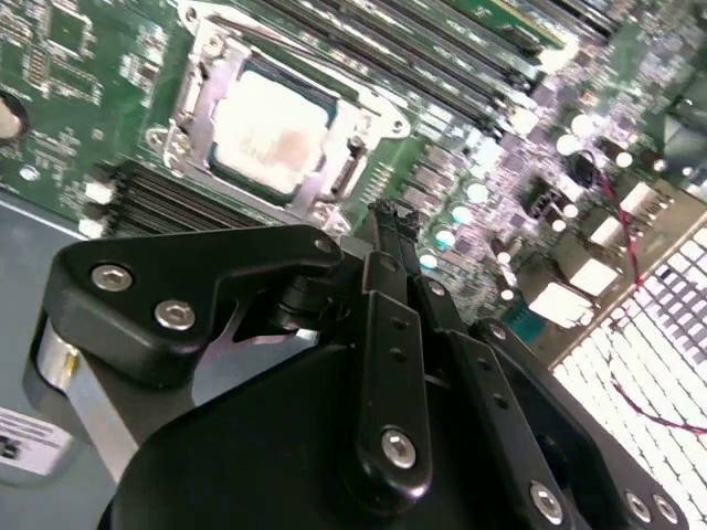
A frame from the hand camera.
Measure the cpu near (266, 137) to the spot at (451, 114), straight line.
Around 0.079 m
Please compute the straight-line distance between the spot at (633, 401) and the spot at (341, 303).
Around 0.126 m
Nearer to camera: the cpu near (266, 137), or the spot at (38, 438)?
The cpu near (266, 137)
